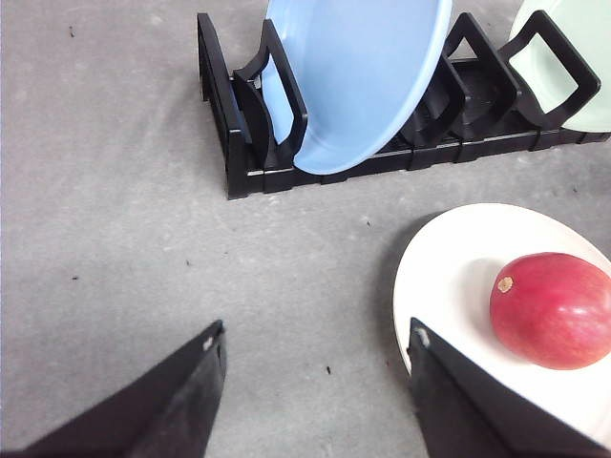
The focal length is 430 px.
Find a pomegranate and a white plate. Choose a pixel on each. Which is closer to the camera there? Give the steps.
Pomegranate: pixel (554, 309), depth ≈ 26.3 cm
White plate: pixel (458, 259), depth ≈ 35.2 cm
Compare the depths: 26.3 < 35.2
Closer to the camera: pomegranate
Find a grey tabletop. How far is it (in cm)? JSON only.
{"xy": [115, 239], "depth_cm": 31.4}
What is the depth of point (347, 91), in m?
0.34
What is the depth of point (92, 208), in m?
0.32
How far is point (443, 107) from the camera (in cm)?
39.3
